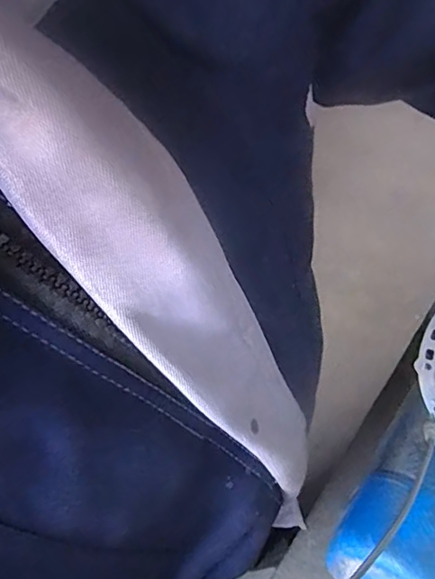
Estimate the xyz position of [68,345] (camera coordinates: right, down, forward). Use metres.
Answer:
(-0.041, 0.016, 0.153)

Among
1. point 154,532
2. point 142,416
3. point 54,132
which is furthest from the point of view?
point 154,532

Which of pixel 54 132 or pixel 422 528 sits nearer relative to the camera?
pixel 54 132

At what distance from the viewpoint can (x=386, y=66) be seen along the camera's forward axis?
0.34 metres

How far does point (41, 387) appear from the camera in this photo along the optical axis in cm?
14.7

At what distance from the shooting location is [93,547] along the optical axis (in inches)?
6.74

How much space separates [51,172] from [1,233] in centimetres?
2.6

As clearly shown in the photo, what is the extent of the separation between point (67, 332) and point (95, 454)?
3.6cm

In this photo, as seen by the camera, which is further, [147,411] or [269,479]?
[269,479]

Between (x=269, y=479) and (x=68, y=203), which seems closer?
(x=68, y=203)

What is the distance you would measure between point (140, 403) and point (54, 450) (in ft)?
0.10

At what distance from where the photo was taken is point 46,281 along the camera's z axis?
0.15 metres

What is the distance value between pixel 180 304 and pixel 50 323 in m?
0.04

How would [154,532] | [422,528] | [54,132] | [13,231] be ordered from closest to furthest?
[54,132]
[13,231]
[154,532]
[422,528]

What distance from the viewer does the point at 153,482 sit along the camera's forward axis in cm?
18.0

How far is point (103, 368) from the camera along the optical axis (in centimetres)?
16.0

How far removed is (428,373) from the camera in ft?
1.73

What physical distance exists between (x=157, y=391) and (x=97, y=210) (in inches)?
2.49

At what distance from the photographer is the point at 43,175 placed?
13.0 cm

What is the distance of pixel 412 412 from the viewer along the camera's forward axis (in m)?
0.62

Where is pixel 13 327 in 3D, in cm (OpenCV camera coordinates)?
(-5.2, 1.0, 14.5)

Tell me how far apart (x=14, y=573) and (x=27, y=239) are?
9.6cm

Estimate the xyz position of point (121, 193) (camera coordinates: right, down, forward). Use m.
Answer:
(-0.022, -0.022, 0.133)
